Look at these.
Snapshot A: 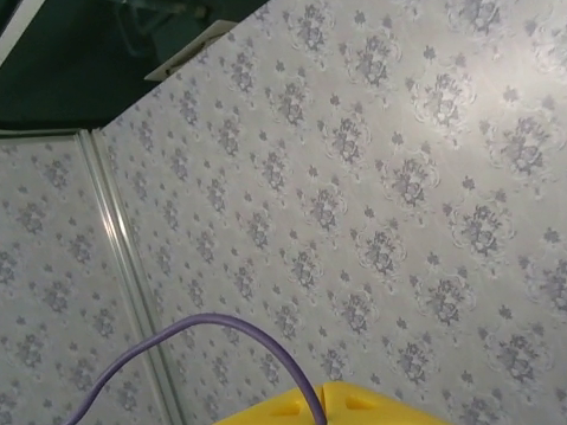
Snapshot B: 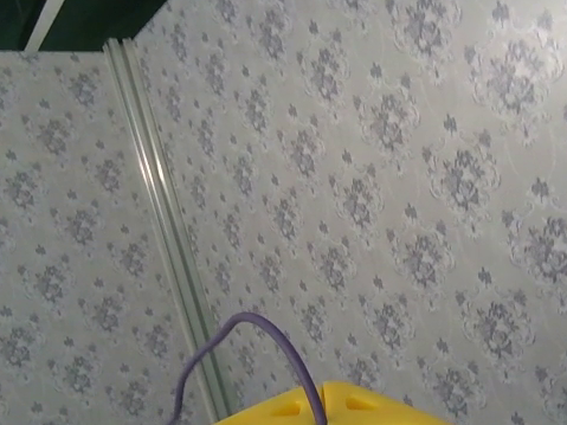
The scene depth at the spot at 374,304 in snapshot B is 472 mm.
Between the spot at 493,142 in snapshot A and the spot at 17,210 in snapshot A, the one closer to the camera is the spot at 493,142 in snapshot A.
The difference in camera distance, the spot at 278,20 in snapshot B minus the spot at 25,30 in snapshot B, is -2387 mm.
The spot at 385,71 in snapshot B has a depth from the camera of 406 mm.
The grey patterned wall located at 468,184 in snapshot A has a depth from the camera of 433 mm.
